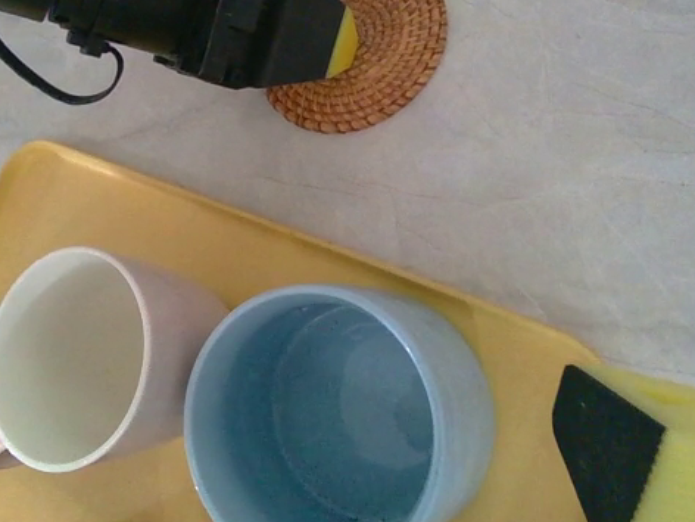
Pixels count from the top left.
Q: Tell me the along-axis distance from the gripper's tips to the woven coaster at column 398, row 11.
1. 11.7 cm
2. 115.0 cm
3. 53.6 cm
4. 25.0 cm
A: 4
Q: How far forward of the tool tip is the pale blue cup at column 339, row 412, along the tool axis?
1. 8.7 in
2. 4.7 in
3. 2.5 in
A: 2
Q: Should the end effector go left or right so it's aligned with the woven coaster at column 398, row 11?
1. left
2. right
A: 2
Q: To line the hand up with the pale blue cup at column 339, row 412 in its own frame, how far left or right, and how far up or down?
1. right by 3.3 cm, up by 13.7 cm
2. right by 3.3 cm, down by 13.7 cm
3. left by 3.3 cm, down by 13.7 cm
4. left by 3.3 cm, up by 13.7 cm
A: 2
